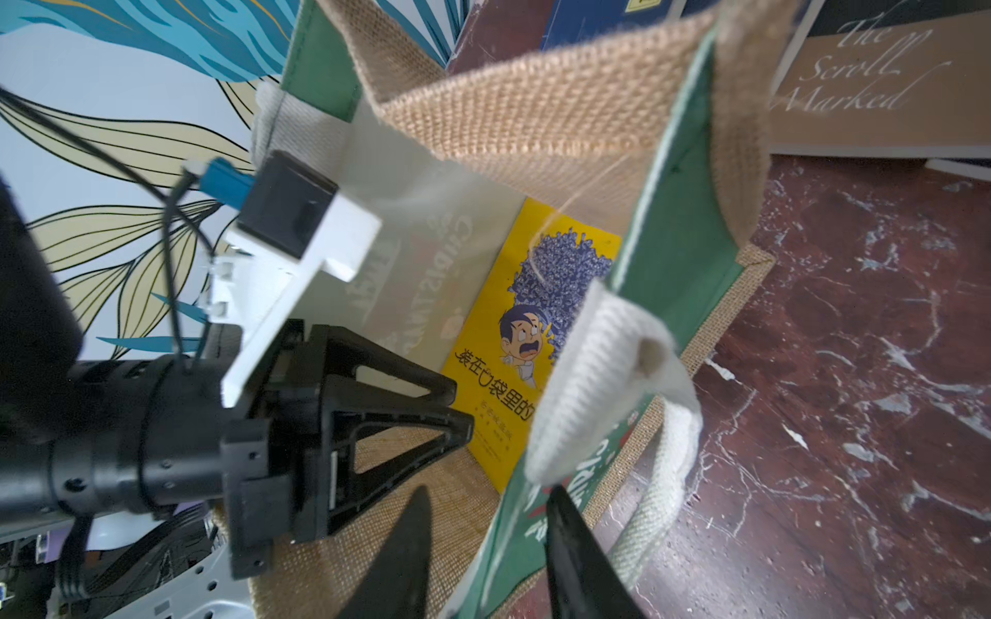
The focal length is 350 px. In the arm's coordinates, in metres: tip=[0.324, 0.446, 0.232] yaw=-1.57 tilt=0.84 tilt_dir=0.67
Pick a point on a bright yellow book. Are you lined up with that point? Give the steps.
Bright yellow book: pixel (536, 321)
Spot straight below the gripper: (647, 413)
Error right in the picture: about -0.070 m
Error up in the picture: about 0.067 m
Picture right, in the arm's axes = (cos(yaw), sin(yaw)) = (cos(-1.57), sin(-1.57)) = (0.001, -1.000)
Picture up, in the arm's axes = (-sin(yaw), cos(yaw)) = (1.000, 0.001)
Move = error right * picture right + error up * picture up = -0.070 * (0.001, -1.000) + 0.067 * (1.000, 0.001) = (0.067, 0.070) m
New position = tip + move = (0.324, 0.446) + (0.067, 0.070) = (0.391, 0.516) m
Distance to move = sqrt(0.067^2 + 0.070^2) = 0.097 m
Lined up (within 0.02 m)? 0.097 >= 0.02, so no
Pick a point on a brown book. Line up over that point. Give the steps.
Brown book: pixel (868, 80)
Spot straight below the gripper: (647, 413)
Error right in the picture: about 0.135 m
Error up in the picture: about 0.187 m
Picture right, in the arm's axes = (cos(yaw), sin(yaw)) = (cos(-1.57), sin(-1.57)) = (0.001, -1.000)
Picture up, in the arm's axes = (-sin(yaw), cos(yaw)) = (1.000, 0.001)
Move = error right * picture right + error up * picture up = 0.135 * (0.001, -1.000) + 0.187 * (1.000, 0.001) = (0.187, -0.135) m
New position = tip + move = (0.324, 0.446) + (0.187, -0.135) = (0.511, 0.311) m
Distance to move = sqrt(0.187^2 + (-0.135)^2) = 0.231 m
Lined up to begin with (within 0.02 m)? 0.231 >= 0.02, so no
